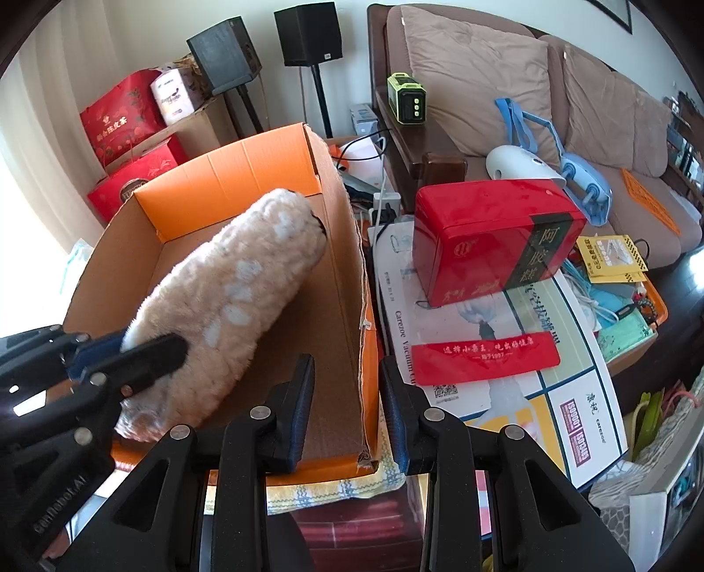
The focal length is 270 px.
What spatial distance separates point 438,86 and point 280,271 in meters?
0.758

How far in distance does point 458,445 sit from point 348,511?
0.738 meters

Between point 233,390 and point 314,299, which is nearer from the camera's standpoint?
point 233,390

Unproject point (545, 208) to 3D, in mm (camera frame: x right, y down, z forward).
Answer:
(210, -88, 218)

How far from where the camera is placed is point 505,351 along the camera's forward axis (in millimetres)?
253

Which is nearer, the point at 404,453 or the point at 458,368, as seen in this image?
the point at 404,453

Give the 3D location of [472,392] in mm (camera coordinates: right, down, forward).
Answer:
(127, 100, 238)

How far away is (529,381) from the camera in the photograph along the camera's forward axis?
0.761 feet

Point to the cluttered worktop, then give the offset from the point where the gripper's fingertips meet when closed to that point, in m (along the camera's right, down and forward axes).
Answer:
(549, 378), offset (0.226, 0.059, 0.098)

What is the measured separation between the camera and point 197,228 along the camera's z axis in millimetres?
311

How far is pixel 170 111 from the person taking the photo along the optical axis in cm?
50.8

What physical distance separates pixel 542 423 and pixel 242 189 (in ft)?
1.392

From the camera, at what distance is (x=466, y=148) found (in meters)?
0.642

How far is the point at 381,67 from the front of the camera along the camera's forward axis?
2.320 ft

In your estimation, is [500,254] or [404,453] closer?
[404,453]

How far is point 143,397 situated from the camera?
0.098m

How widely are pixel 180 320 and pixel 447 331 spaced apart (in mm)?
258

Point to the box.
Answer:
(352, 246)

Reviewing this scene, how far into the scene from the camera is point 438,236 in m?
0.230
